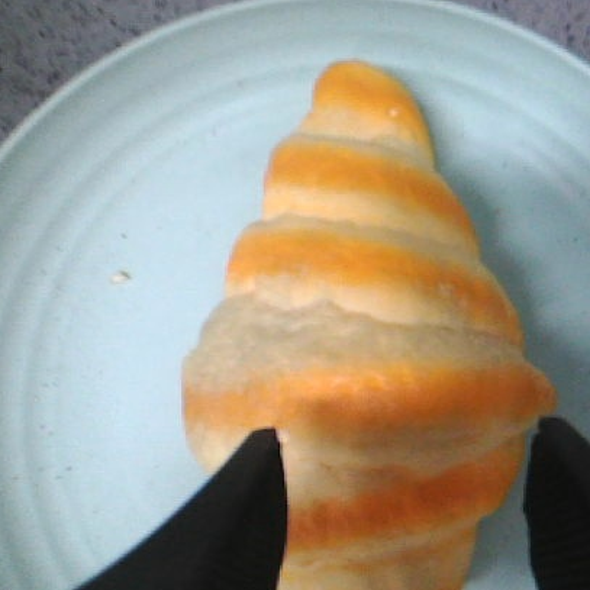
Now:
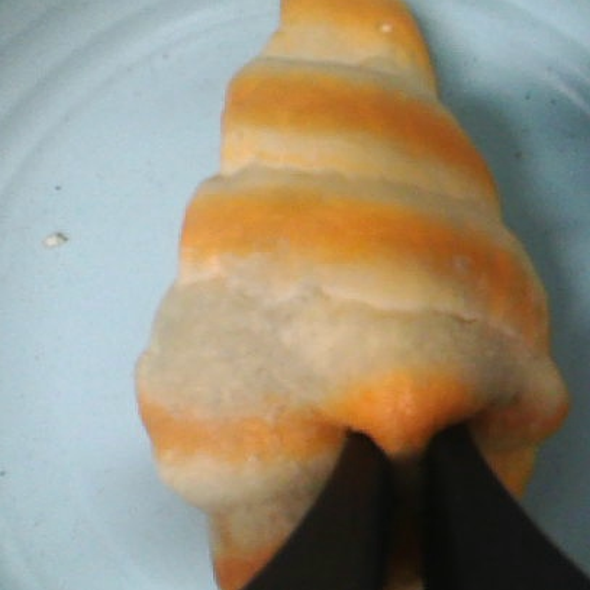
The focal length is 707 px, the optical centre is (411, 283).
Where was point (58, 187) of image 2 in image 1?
[124, 236]
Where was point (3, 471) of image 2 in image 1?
[70, 467]
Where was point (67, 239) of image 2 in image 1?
[130, 277]
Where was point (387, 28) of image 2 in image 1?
[395, 113]
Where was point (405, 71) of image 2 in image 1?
[407, 146]
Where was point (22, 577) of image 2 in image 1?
[82, 556]
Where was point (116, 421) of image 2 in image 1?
[165, 425]
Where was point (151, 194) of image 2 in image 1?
[199, 242]
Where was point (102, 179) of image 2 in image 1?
[160, 229]
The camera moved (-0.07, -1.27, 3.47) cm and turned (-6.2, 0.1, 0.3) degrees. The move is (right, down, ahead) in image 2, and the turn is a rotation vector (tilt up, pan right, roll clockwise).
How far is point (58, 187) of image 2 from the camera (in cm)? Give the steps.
Same point in image 1: (124, 236)
Lens distortion: small
Without the rotation = (124, 236) rotated by (6.2, -0.1, -0.3) degrees = (118, 160)
Disparity in x = 118 - 58 = 60 px
Pixels from centre = 118 - 411 = -293 px
Depth = (focal length · move right - pixels from centre · move ahead) / disparity = (707 · (-0.07) - (-293) · 3.47) / 60 = (-49.49 - (-1016.71)) / 60 = 967.22 / 60 = 16.1 cm
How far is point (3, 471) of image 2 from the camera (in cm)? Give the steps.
Same point in image 1: (70, 467)
Lens distortion: small
Without the rotation = (70, 467) rotated by (6.2, -0.1, -0.3) degrees = (77, 389)
Disparity in y = 389 - 471 = -82 px
Pixels from centre = 389 - 283 = 106 px
Depth = (focal length · move down - pixels from centre · move ahead) / disparity = (707 · (-1.27) - 106 · 3.47) / (-82) = (-897.89 - 367.82) / (-82) = -1265.71 / (-82) = 15.4 cm
